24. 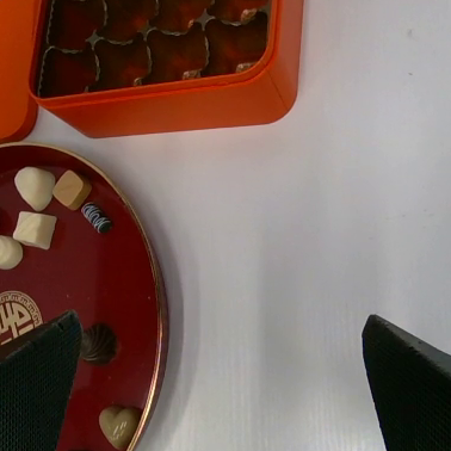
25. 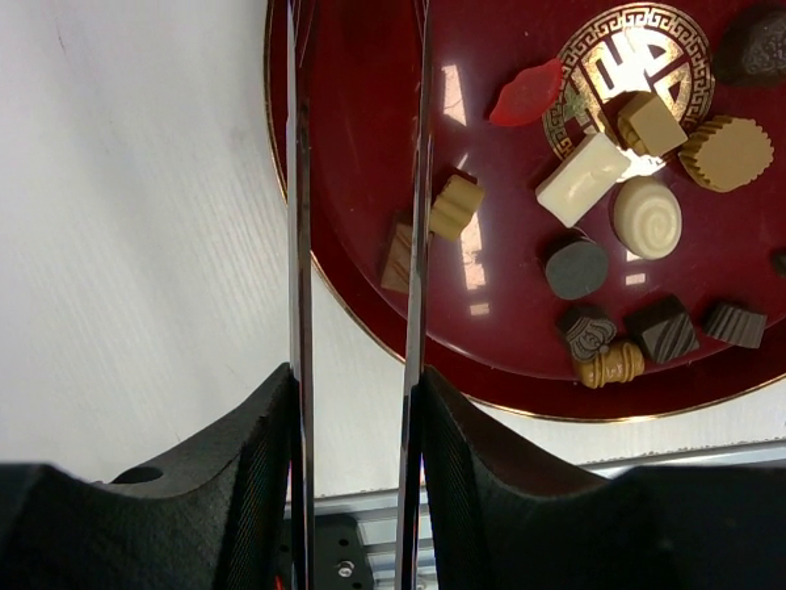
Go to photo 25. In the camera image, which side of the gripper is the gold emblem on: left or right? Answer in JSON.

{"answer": "right"}

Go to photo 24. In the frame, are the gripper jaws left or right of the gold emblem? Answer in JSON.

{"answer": "right"}

